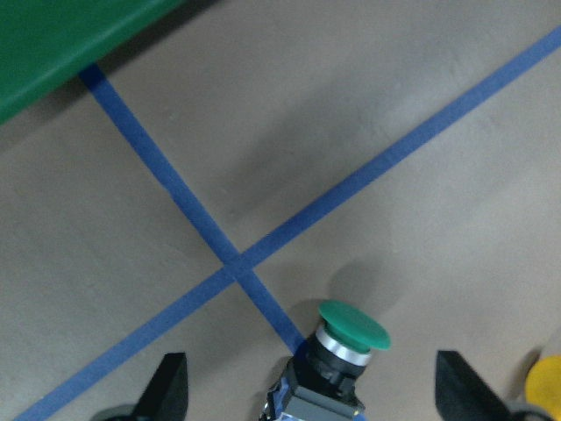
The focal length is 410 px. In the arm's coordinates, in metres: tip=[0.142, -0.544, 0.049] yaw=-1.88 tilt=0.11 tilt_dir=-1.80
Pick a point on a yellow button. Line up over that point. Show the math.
Yellow button: pixel (544, 376)
Going straight down, the gripper lands at: (294, 310)
Offset right in the picture ≈ 0.138 m
Offset up in the picture ≈ -0.042 m
Picture right, in the arm's axes = (cos(yaw), sin(yaw)) = (cos(-1.88), sin(-1.88)) = (-0.304, -0.953)
Picture up, in the arm's axes = (-sin(yaw), cos(yaw)) = (0.953, -0.304)
Move = offset right × picture right + offset up × picture up = 0.138 × (-0.304, -0.953) + (-0.042) × (0.953, -0.304) = (-0.082, -0.119) m
Goal = tip + move = (0.142, -0.544) + (-0.082, -0.119) = (0.060, -0.663) m
Length of the move = √((-0.082)² + (-0.119)²) = 0.145 m
Lined up already (within 0.02 m)? 0.145 ≥ 0.02, so no
